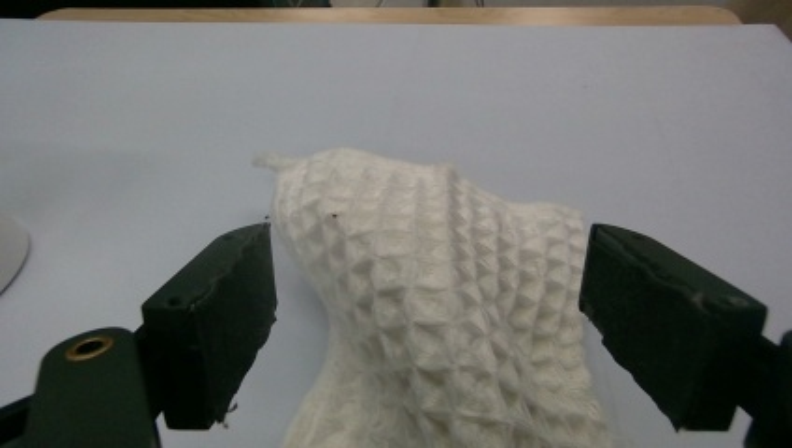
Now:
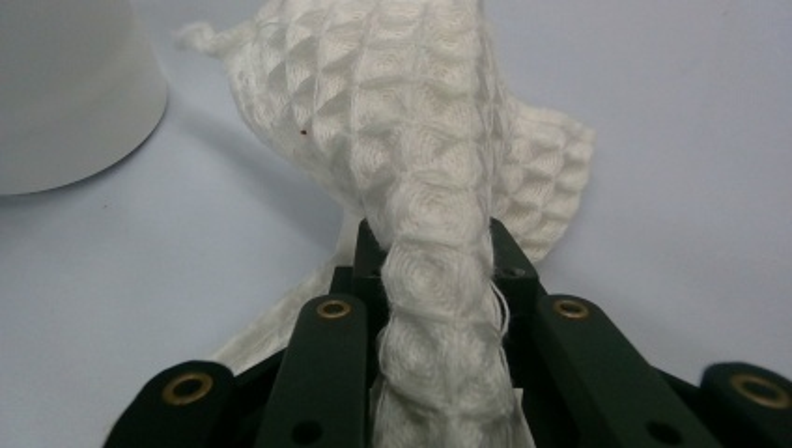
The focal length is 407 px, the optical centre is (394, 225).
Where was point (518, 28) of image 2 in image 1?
[264, 140]
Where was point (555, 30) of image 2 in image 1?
[290, 134]
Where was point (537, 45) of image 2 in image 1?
[276, 148]
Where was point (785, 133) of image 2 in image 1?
[433, 157]
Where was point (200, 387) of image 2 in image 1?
on the gripper
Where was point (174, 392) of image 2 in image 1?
on the gripper
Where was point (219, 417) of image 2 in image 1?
on the gripper
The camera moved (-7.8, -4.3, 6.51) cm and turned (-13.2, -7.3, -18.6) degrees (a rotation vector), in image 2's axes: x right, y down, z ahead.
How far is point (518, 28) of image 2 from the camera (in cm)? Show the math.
In image 1: (264, 140)
Lens distortion: small
With the camera's turn undone = (264, 140) rotated by (13.2, 7.3, 18.6) degrees = (361, 9)
Parallax in x = 361 − 518 = -157 px
Pixels from centre = 361 − 394 = -33 px
Depth = (focal length × move right − pixels from centre × move ahead) / parallax = (407 × (-7.8) − (-33) × 6.51) / (-157) = (-3174.6 − (-214.83)) / (-157) = -2959.77 / (-157) = 18.9 cm
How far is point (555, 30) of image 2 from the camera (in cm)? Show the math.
In image 1: (290, 134)
Lens distortion: small
With the camera's turn undone = (290, 134) rotated by (13.2, 7.3, 18.6) degrees = (389, 10)
Parallax in x = 389 − 555 = -166 px
Pixels from centre = 389 − 394 = -5 px
Depth = (focal length × move right − pixels from centre × move ahead) / parallax = (407 × (-7.8) − (-5) × 6.51) / (-166) = (-3174.6 − (-32.55)) / (-166) = -3142.05 / (-166) = 18.9 cm
